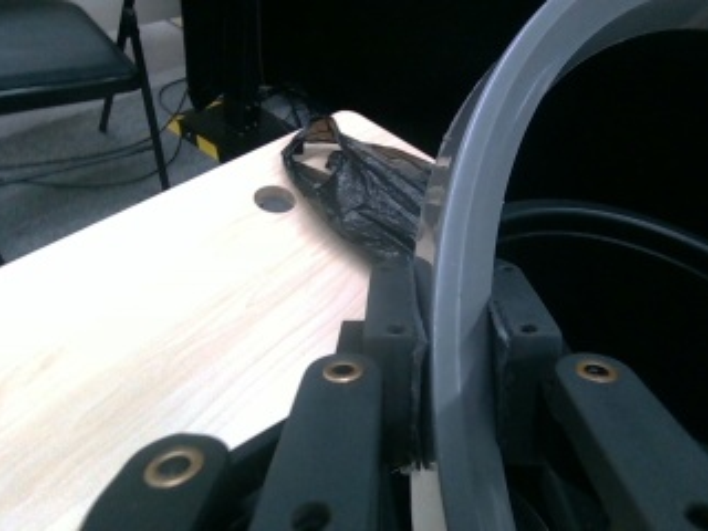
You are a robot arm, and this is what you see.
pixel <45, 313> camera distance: 0.438 m
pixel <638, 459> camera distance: 0.052 m
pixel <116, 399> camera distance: 0.397 m
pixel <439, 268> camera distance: 0.083 m
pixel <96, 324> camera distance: 0.438 m
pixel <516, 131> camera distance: 0.091 m
